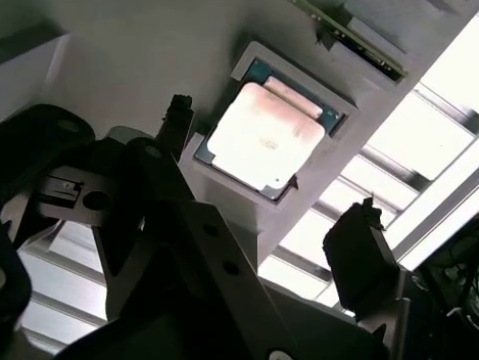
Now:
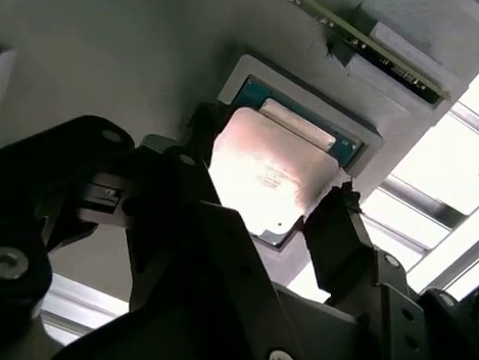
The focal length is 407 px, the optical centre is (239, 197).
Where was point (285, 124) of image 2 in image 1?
[283, 97]
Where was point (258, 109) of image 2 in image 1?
[262, 85]
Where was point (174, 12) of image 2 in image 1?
[197, 7]
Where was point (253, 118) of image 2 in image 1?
[258, 91]
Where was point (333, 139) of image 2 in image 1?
[320, 110]
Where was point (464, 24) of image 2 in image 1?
[423, 21]
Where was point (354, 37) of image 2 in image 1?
[336, 28]
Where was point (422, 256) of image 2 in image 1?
[395, 216]
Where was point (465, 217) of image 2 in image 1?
[430, 182]
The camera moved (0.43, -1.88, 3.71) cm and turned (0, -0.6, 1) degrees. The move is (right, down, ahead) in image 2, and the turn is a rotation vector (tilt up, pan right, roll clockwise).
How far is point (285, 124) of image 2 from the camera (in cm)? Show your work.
Match in image 1: (283, 97)
Lens distortion: small
Corrected for the turn = (283, 97) rotated by (0, 0.6, -1) degrees = (286, 96)
Parallax in y = 96 - 124 = -28 px
Pixels from centre = 96 - 197 = -101 px
Depth = (focal length × move down - pixels from centre × move ahead) / parallax = (407 × (-1.88) - (-101) × 3.71) / (-28) = (-765.16 - (-374.71)) / (-28) = -390.45 / (-28) = 13.9 cm
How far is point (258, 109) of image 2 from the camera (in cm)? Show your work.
Match in image 1: (262, 85)
Lens distortion: small
Corrected for the turn = (262, 85) rotated by (0, 0.6, -1) degrees = (264, 85)
Parallax in y = 85 - 109 = -24 px
Pixels from centre = 85 - 197 = -112 px
Depth = (focal length × move down - pixels from centre × move ahead) / parallax = (407 × (-1.88) - (-112) × 3.71) / (-24) = (-765.16 - (-415.52)) / (-24) = -349.64 / (-24) = 14.6 cm
